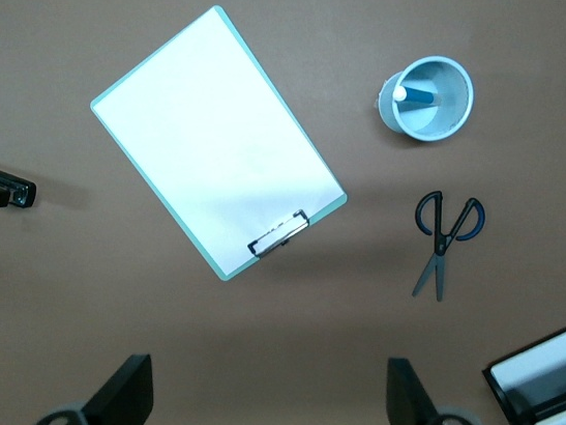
What's the depth of the spot at (117, 225) in this frame in centimeters? Just the number.
59.0
Are the camera and the spot at (84, 303) separated by more than 90 cm?
No
what depth is the blue marker at (413, 94) at
Measure in centimeters. Just the number.
44.5
Check which of the spot at (497, 5) and the spot at (362, 326) is farther from the camera.
spot at (362, 326)
